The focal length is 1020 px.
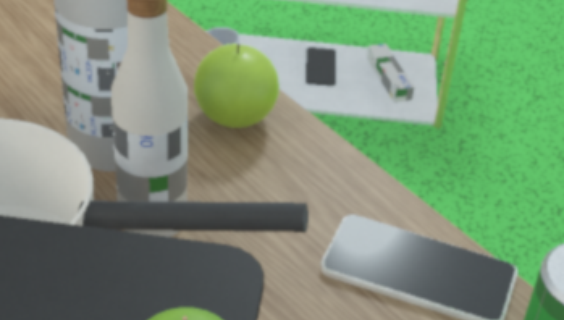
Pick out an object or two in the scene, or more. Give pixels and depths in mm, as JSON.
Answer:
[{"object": "bottle", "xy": [149, 105], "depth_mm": 796}]

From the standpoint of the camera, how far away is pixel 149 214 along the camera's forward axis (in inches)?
30.07

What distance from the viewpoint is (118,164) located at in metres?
0.85

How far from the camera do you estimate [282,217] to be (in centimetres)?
74.4

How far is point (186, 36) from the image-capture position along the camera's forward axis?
1.13 meters

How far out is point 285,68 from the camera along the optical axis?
2311 millimetres

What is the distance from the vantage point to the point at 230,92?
96.2 cm

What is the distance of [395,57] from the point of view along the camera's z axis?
2.38 meters

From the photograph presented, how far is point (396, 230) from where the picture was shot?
902 mm
